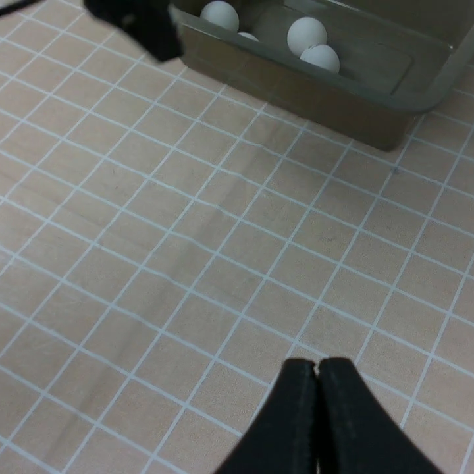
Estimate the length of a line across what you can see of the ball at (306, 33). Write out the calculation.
Real size: about 3.8 cm
Opposite edges: (288, 42), (322, 26)
Size in the image = sqrt((322 - 288)^2 + (42 - 26)^2) = 38 px
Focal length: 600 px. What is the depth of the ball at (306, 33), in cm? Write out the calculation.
Distance = focal length * real size / size in the image = 600 * 3.8 / 38 = 60.0 cm
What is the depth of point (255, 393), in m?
0.44
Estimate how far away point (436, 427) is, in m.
0.43
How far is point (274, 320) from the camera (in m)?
0.47
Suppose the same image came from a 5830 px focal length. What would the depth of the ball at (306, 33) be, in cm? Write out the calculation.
Distance = focal length * real size / size in the image = 5830 * 3.8 / 38 = 583.0 cm
